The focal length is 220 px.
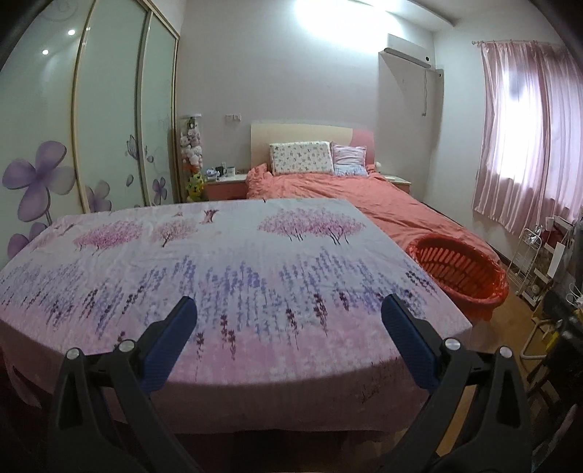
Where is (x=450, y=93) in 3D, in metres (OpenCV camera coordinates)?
(2.149, -1.934, 1.939)

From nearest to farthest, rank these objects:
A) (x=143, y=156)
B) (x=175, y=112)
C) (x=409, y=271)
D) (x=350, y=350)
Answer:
(x=350, y=350)
(x=409, y=271)
(x=143, y=156)
(x=175, y=112)

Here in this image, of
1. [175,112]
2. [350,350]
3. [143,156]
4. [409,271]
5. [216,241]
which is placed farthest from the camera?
[175,112]

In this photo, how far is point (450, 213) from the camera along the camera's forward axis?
2419 mm

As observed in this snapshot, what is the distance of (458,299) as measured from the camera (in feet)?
0.97

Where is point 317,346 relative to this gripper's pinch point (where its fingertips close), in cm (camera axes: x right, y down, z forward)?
(3.1, 8.7, 9.5)

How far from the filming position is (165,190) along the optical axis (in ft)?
6.17

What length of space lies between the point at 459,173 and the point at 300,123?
2093 mm

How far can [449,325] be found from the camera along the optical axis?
236mm

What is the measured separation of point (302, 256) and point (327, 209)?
258mm

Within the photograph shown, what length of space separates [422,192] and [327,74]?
83.54 inches

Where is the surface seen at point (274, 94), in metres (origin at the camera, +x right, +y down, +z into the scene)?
(-0.165, -1.513, 2.026)

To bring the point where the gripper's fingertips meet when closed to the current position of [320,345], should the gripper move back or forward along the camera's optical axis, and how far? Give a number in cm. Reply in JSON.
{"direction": "forward", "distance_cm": 9.6}

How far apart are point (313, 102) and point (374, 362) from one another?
2517 millimetres

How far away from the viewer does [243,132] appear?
2.16 meters

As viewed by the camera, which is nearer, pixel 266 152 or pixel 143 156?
pixel 143 156

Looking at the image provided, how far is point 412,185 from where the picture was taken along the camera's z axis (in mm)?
2781

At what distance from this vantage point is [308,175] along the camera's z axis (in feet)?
6.98

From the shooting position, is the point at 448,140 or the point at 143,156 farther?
the point at 448,140

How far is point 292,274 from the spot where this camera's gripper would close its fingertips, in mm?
218

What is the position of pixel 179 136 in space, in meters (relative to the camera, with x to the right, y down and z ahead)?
(-1.169, -1.061, 1.987)

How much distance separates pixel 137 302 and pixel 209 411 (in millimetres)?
179

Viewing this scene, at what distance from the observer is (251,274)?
34.1 cm

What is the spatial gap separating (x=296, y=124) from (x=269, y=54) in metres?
0.89

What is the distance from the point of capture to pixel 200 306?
0.879 feet

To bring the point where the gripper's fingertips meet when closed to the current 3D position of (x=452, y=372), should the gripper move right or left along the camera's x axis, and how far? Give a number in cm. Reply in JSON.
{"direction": "right", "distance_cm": 5.4}
